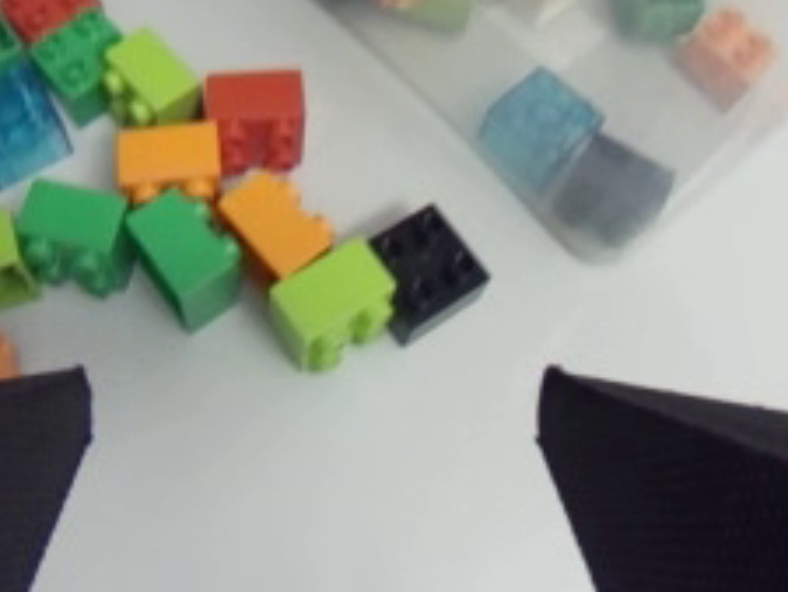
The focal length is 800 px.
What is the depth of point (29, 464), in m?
0.085
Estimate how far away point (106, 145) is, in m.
0.277
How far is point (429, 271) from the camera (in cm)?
24.1
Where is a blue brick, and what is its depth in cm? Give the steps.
Position in the image: (541, 120)
Edges: (499, 98), (570, 160)
Size in pixels = √((570 − 499)² + (160 − 98)²) = 94 px
Real size ≈ 3.0 cm
Distance = focal length × real size ÷ size in pixels = 800 × 3.0 ÷ 94 = 25.5 cm
